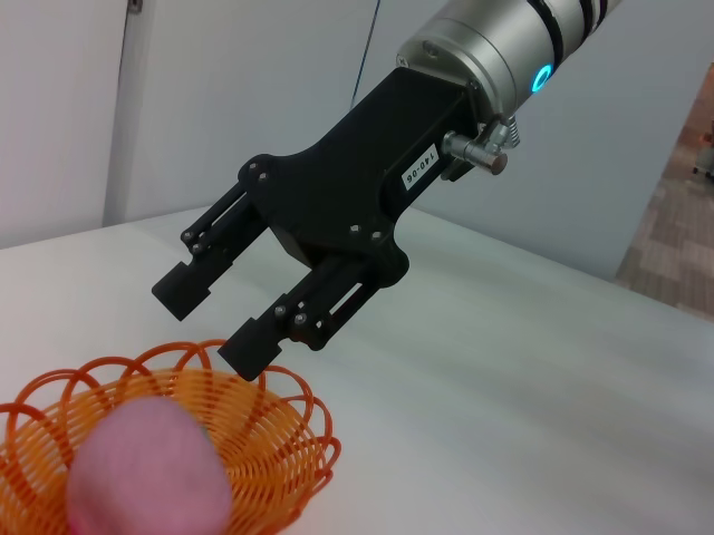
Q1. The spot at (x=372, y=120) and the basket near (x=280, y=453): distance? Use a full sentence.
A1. Going straight from the spot at (x=372, y=120) to the basket near (x=280, y=453) covers 16.2 cm.

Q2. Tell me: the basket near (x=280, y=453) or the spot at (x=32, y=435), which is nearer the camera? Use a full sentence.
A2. Between the basket near (x=280, y=453) and the spot at (x=32, y=435), the one that comes first in depth is the spot at (x=32, y=435).

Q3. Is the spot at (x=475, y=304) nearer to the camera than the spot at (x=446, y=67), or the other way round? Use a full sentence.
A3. Depth-wise, of the spot at (x=446, y=67) and the spot at (x=475, y=304), the nearer is the spot at (x=446, y=67).

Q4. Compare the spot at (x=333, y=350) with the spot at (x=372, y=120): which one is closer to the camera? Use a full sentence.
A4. Out of the spot at (x=333, y=350) and the spot at (x=372, y=120), closest to the camera is the spot at (x=372, y=120).

